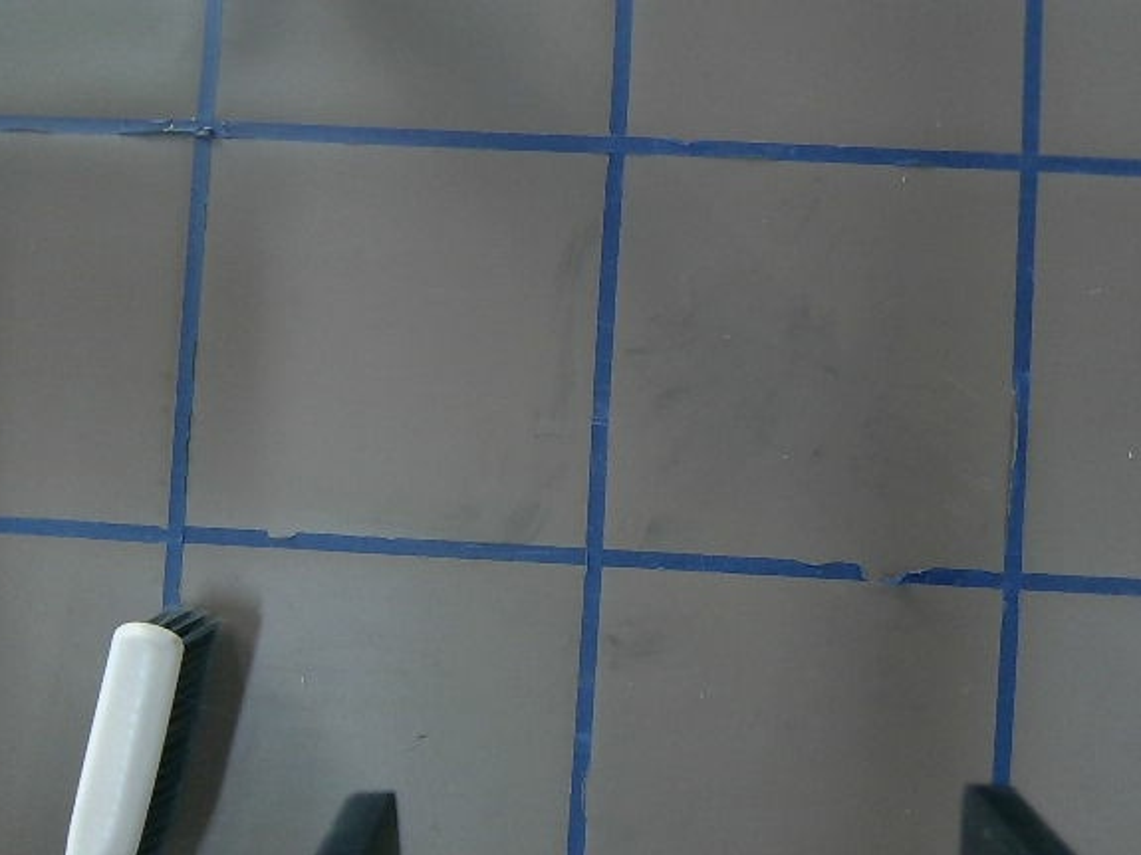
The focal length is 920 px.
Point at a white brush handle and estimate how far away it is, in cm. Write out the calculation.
Location: (141, 669)
Opposite edges: (80, 783), (150, 799)
Size in pixels = sqrt((150 - 80)^2 + (799 - 783)^2) = 72 px
Real size ≈ 3.7 cm
Distance = focal length * real size / size in pixels = 920 * 3.7 / 72 = 47.3 cm
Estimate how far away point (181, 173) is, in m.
0.533
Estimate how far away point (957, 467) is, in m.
0.520
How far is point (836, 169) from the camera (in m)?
0.523
